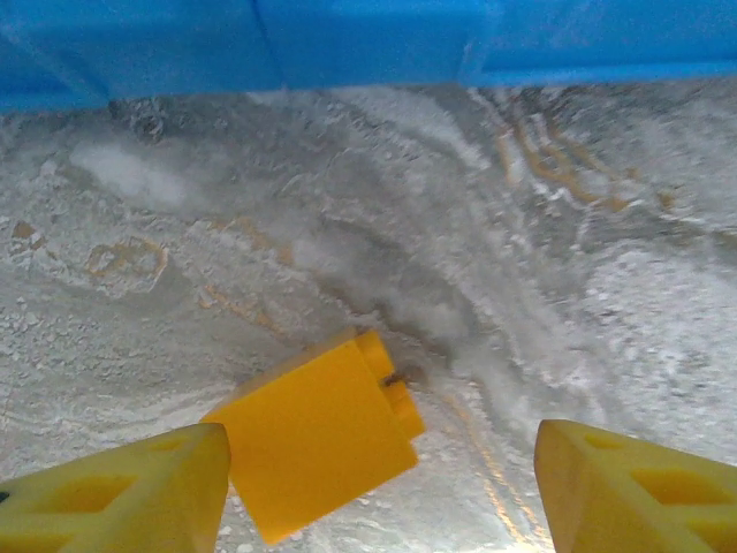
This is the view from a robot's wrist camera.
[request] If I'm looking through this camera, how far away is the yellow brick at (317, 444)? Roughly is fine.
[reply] 4 inches.
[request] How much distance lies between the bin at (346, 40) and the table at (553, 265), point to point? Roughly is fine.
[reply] 3 inches.
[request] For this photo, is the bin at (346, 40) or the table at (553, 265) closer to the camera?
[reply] The bin.
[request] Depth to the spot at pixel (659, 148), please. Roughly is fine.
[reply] 5 inches.
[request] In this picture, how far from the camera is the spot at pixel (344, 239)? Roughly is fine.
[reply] 5 inches.
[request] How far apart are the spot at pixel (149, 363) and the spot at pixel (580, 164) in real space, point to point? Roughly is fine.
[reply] 5 inches.
